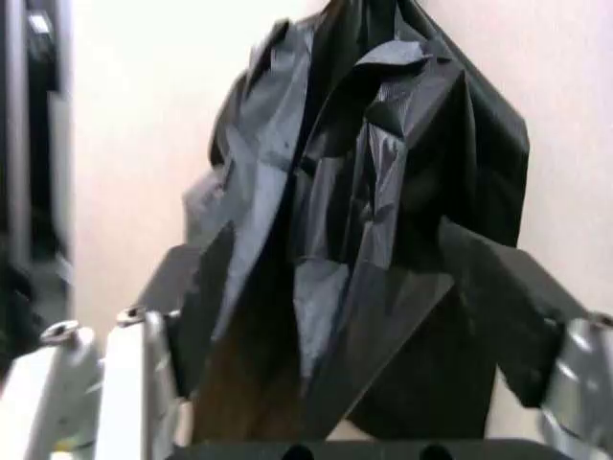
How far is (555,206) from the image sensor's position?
0.278m

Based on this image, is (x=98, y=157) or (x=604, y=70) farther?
(x=98, y=157)

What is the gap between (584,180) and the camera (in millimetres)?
268

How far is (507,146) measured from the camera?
24.7 cm

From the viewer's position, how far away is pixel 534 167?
11.18 inches

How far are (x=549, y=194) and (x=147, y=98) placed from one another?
56.8cm

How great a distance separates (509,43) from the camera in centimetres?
28.8

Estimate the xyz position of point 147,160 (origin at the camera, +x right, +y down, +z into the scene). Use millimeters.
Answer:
(-271, -94, 532)

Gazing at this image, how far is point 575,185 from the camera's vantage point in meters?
0.271

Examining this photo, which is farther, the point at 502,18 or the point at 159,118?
the point at 159,118

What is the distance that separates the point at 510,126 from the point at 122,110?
59.4 centimetres

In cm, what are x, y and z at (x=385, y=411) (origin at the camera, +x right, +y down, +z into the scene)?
(8.5, 13.9, 32.0)

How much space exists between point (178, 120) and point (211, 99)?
0.072 meters

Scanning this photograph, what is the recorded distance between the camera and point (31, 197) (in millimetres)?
960

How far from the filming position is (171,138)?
500 millimetres

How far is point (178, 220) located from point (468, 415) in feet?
1.445

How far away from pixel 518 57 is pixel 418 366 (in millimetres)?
238

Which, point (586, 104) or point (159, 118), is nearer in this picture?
point (586, 104)

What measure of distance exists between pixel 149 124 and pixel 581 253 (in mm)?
588

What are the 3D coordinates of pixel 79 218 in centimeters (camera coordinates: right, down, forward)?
(-47.1, -2.4, 64.1)

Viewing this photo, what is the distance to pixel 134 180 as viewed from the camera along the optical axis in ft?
1.803
